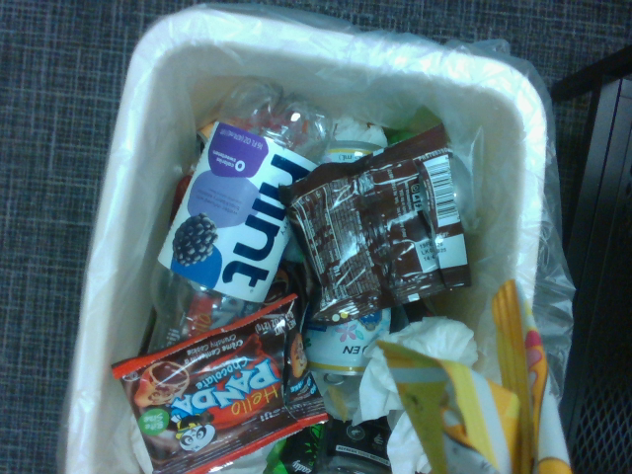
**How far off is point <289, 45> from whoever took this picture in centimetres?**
22.7

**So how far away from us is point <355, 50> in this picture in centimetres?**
22.9

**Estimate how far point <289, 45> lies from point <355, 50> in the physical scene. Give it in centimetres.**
2.5

